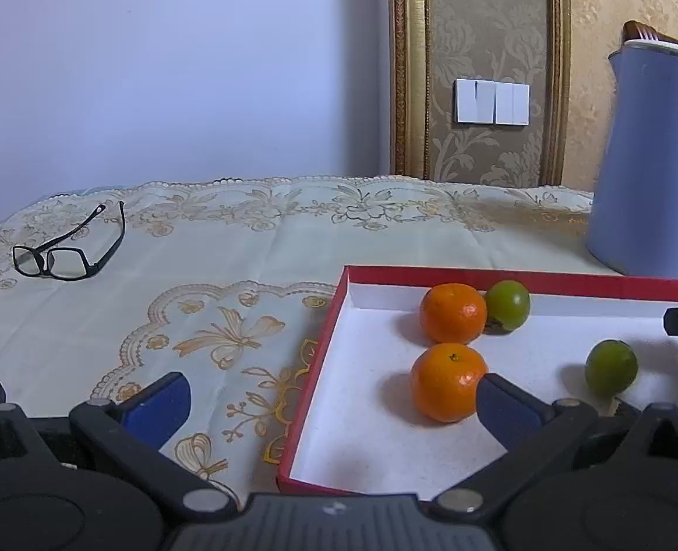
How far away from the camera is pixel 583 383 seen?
237 mm

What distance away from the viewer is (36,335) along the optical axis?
0.292m

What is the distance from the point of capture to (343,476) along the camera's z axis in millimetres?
194

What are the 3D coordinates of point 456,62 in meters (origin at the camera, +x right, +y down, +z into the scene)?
(0.232, -0.417, 0.759)

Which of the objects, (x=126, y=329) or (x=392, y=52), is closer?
(x=126, y=329)

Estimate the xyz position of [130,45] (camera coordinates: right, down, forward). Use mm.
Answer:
(-438, -484, 744)

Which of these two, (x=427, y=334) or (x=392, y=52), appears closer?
(x=427, y=334)

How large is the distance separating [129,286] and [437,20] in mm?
723

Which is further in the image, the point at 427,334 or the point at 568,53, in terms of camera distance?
the point at 568,53

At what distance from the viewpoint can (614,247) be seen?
368 millimetres

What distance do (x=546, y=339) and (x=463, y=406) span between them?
0.358ft

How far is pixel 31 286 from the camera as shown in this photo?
36.3 cm

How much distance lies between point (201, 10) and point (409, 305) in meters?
0.775

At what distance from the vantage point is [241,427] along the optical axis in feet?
0.727

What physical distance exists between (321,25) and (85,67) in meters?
0.519

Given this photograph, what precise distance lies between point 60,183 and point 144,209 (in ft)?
1.703

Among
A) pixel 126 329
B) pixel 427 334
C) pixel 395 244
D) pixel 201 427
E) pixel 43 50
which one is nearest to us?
pixel 201 427

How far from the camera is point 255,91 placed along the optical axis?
0.827m

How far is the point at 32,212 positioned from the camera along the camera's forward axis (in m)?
0.562

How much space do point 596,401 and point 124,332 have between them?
33.0cm

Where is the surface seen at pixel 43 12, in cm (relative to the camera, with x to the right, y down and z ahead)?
(-65.8, -58.6, 66.5)

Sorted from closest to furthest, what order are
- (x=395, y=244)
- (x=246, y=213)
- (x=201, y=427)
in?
(x=201, y=427)
(x=395, y=244)
(x=246, y=213)

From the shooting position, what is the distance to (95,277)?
376mm
